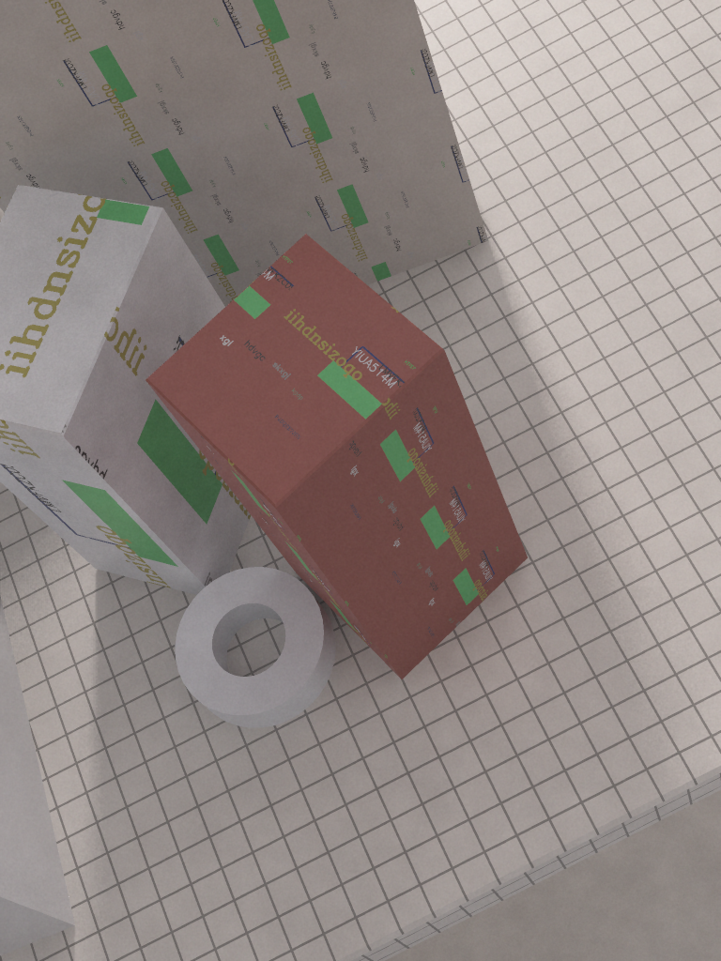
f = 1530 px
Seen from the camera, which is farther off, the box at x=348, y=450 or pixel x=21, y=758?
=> pixel x=21, y=758
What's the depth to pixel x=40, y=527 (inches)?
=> 27.7 in
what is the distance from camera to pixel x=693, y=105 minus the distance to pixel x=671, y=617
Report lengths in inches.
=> 3.9 in
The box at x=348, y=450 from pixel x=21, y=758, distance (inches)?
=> 9.6 in
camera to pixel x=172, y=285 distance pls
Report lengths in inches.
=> 22.5 in
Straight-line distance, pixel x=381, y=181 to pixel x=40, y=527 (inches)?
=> 8.7 in
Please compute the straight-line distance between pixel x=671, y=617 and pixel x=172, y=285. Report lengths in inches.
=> 9.3 in
